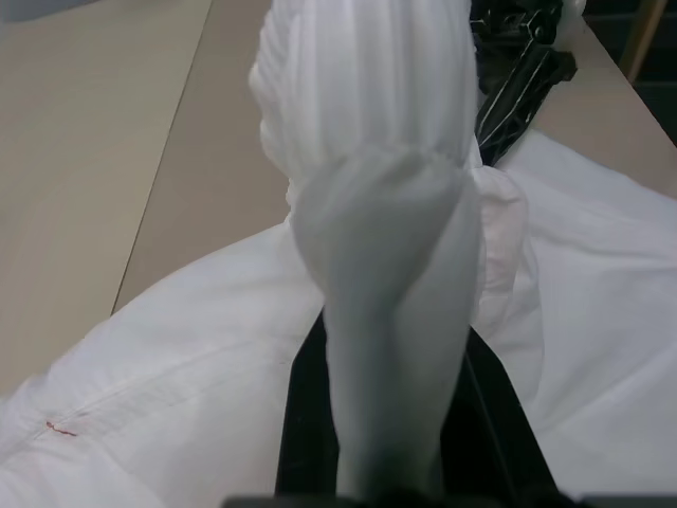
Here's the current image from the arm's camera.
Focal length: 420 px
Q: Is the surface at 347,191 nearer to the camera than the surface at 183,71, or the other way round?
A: the surface at 347,191
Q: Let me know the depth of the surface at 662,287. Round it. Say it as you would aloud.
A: eight inches
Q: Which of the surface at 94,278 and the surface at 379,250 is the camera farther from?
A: the surface at 94,278
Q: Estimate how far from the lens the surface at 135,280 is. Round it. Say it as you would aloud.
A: twelve inches
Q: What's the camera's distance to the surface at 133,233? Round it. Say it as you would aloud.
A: thirteen inches
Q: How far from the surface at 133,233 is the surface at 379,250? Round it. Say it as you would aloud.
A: twelve inches
